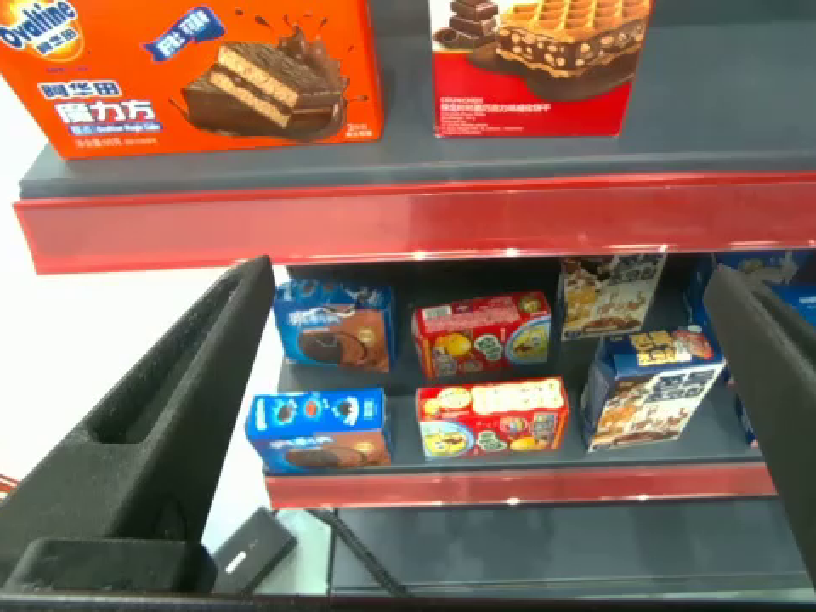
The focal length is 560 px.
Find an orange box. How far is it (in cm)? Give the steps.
Location: (170, 75)
Edge pixels: (5, 79), (378, 79)
Apparent size = 378 - 5 = 373 px
True size: about 17.0 cm
Distance = focal length * true size / apparent size = 560 * 17.0 / 373 = 25.5 cm
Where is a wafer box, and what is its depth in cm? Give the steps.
Location: (534, 56)
Edge pixels: (434, 68), (636, 68)
Apparent size = 636 - 434 = 202 px
True size: about 9.2 cm
Distance = focal length * true size / apparent size = 560 * 9.2 / 202 = 25.5 cm
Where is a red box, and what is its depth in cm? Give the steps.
Location: (492, 417)
Edge pixels: (420, 424), (569, 412)
Apparent size = sqrt((569 - 420)^2 + (424 - 412)^2) = 149 px
True size: about 14.6 cm
Distance = focal length * true size / apparent size = 560 * 14.6 / 149 = 54.9 cm
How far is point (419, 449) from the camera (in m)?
0.60
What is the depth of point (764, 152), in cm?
27.5
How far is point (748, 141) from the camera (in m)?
0.28
